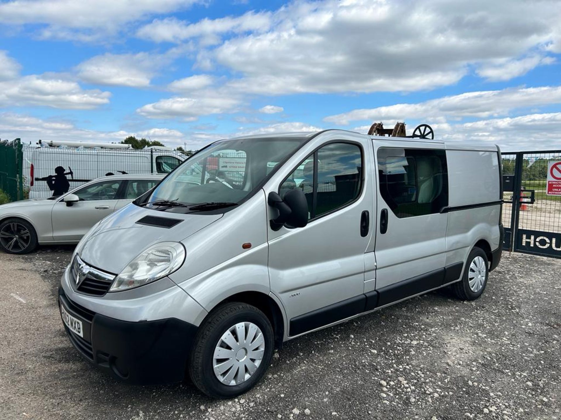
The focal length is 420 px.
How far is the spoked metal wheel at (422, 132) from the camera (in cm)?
606.6
